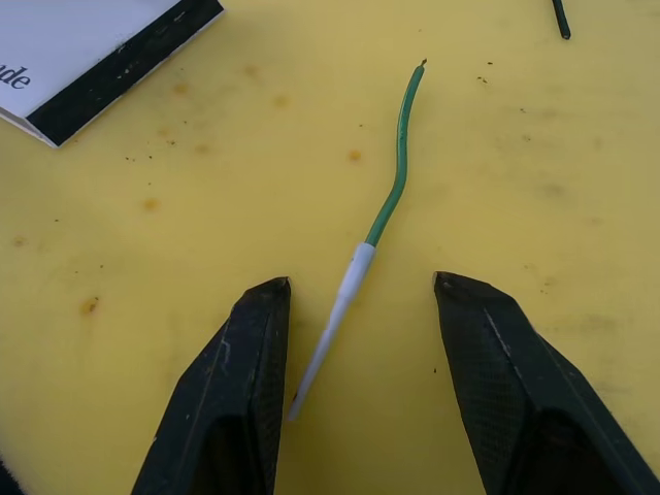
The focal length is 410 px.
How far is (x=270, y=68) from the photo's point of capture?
0.460 ft

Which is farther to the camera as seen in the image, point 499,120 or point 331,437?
point 499,120

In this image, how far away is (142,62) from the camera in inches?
5.41

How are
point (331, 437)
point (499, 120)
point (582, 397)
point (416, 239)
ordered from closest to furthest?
point (582, 397) → point (331, 437) → point (416, 239) → point (499, 120)

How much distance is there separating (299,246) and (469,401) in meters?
0.054

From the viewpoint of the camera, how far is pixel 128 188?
0.376ft

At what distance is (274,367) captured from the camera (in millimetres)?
74

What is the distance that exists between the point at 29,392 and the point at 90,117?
8.4 centimetres

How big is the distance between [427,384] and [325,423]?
24mm

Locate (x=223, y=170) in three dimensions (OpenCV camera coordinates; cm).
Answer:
(-3.2, -2.2, 11.8)

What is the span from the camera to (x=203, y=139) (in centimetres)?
12.4

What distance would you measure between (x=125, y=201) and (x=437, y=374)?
9.5 centimetres

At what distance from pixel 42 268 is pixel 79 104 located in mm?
56

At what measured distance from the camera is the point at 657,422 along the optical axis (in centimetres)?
8.9

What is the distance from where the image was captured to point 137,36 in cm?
13.6

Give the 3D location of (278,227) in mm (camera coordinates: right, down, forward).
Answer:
(-14, -5, 109)

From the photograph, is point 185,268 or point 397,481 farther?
point 185,268

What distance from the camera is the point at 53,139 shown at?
0.396 feet

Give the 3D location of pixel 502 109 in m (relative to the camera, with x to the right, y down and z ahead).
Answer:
(0.058, -0.045, 0.134)

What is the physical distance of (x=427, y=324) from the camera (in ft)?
0.320

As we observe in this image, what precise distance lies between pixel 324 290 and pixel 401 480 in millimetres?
44

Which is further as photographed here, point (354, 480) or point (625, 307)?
point (625, 307)

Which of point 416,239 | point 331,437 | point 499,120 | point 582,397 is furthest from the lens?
point 499,120
